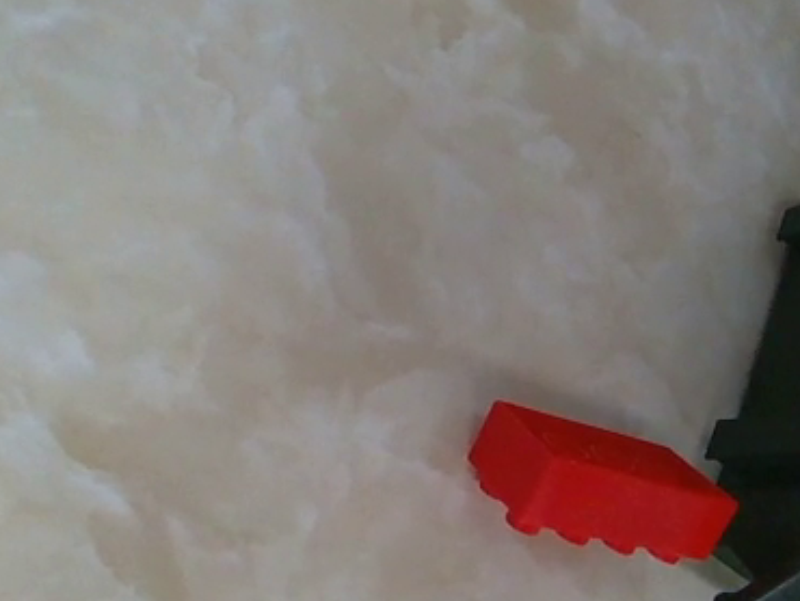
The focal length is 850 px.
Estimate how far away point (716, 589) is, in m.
0.27
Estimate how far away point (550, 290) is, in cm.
25.9
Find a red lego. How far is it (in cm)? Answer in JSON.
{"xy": [584, 483], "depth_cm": 20.8}
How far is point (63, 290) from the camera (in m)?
0.20
